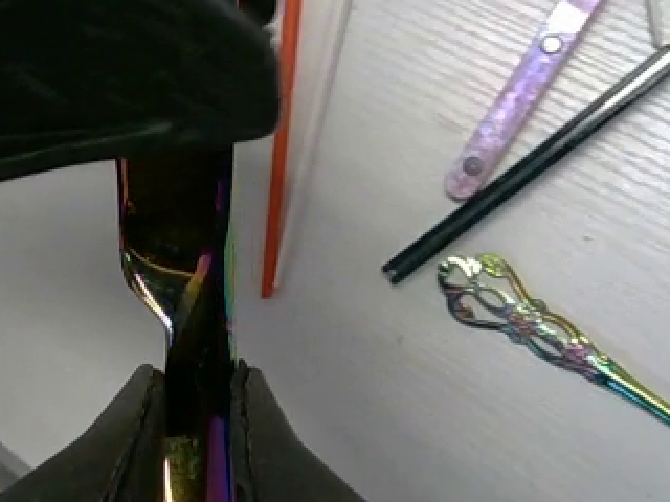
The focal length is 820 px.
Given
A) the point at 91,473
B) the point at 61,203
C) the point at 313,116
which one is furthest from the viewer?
the point at 61,203

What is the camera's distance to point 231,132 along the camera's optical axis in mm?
105

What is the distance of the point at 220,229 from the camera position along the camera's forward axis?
0.133 metres

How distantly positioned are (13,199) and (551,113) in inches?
8.73

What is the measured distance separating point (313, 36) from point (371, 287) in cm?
9.7

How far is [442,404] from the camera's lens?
0.298 m

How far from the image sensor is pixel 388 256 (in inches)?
11.98

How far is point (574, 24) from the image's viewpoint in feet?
0.930

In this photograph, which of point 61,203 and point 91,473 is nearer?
point 91,473

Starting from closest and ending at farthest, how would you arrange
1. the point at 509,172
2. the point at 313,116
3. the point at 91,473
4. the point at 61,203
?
the point at 91,473, the point at 509,172, the point at 313,116, the point at 61,203

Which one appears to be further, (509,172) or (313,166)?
(313,166)

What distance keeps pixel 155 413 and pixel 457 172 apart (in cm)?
19.5

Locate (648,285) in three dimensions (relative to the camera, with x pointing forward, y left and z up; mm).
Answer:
(282, -102, -12)

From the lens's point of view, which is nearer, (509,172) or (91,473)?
(91,473)

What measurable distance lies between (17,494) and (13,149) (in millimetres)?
43

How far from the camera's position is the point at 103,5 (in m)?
0.094

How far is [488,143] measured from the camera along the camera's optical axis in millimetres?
290

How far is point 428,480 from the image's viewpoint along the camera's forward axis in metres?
0.299

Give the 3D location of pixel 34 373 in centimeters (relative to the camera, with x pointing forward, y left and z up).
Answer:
(34.2, 13.1, -5.3)

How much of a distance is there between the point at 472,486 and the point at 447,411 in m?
0.028

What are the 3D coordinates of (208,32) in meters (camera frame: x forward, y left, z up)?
(0.098, 0.015, 0.026)

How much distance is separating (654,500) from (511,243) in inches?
3.82

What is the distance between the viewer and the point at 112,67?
9.8 centimetres
